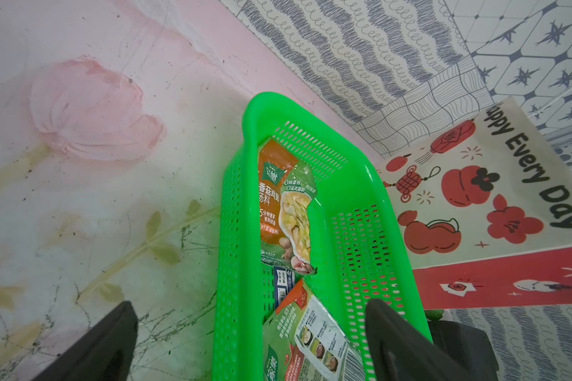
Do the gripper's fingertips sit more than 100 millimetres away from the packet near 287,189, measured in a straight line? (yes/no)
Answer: Yes.
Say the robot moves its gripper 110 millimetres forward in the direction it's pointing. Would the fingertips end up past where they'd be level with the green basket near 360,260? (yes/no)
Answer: No.
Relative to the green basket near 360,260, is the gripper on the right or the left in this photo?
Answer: left
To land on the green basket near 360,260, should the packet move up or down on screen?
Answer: down
